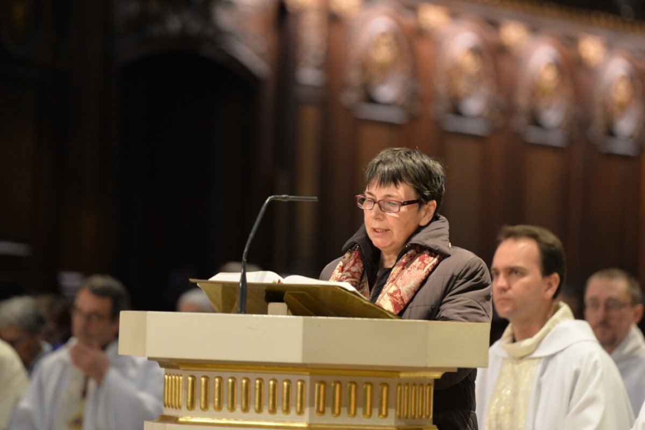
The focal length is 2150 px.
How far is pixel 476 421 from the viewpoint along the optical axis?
615 cm

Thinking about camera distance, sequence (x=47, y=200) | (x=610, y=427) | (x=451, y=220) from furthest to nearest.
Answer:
(x=451, y=220)
(x=47, y=200)
(x=610, y=427)

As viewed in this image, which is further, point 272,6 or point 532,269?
point 272,6

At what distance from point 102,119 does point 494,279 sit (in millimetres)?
9403

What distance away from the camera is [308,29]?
20250 mm

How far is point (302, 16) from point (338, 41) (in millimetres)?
725

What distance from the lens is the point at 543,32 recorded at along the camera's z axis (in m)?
24.4

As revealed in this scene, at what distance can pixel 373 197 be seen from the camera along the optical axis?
6.15m

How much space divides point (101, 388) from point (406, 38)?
32.3 feet

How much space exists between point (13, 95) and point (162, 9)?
1.75 metres

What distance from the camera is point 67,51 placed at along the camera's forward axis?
17828 mm

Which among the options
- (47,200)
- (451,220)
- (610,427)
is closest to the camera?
(610,427)

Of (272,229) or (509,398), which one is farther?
(272,229)

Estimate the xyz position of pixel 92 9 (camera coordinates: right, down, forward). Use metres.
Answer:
(-1.92, -1.71, 17.97)

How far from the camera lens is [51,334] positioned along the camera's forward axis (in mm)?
16953

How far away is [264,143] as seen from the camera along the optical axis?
773 inches

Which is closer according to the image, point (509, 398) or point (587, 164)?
point (509, 398)

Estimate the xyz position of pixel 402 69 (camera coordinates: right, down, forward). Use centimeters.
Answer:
(82, -148, 2183)

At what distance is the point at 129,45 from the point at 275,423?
1381cm

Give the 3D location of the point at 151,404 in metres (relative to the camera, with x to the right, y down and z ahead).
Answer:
(-1.02, 1.13, 12.79)

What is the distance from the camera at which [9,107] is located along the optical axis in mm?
17500

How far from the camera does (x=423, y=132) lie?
2225 centimetres

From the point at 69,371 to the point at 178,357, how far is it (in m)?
8.91
